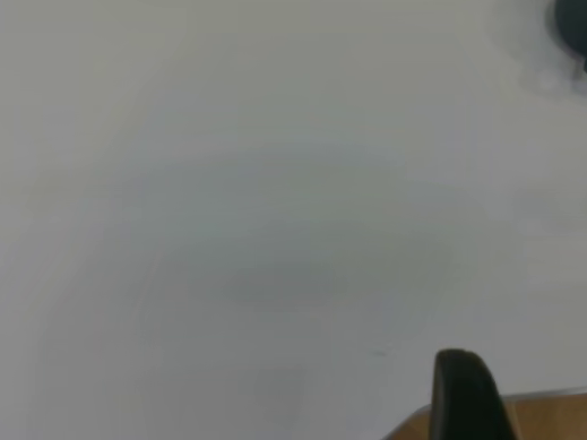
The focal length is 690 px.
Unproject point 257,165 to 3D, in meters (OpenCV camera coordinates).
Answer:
(-0.026, -0.038, 0.492)

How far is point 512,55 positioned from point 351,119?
0.466 ft

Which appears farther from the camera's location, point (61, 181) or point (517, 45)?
point (517, 45)

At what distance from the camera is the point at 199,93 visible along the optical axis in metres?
0.516

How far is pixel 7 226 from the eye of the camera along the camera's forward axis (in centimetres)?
46.5

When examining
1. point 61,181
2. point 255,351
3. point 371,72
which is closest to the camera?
point 255,351

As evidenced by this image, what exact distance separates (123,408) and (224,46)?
27.6 cm

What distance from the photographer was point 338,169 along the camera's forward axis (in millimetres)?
492

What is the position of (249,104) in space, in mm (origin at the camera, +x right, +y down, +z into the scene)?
(-32, -85, 513)

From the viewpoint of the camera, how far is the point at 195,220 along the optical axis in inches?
18.57

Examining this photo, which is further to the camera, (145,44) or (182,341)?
(145,44)

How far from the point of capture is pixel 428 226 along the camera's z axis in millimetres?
475

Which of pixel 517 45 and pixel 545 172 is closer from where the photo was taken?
pixel 545 172

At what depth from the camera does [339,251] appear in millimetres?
465

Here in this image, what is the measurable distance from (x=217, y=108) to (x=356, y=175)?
114 millimetres

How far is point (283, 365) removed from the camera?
431 millimetres

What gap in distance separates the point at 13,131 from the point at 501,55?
365mm

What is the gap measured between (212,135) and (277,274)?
0.117 metres

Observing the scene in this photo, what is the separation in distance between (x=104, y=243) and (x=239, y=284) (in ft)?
0.305

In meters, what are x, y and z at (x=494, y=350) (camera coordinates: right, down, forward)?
(0.129, 0.084, 0.440)

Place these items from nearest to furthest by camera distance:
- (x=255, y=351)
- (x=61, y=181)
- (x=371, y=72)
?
1. (x=255, y=351)
2. (x=61, y=181)
3. (x=371, y=72)

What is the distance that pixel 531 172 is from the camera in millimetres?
496

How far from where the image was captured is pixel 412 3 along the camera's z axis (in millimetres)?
560
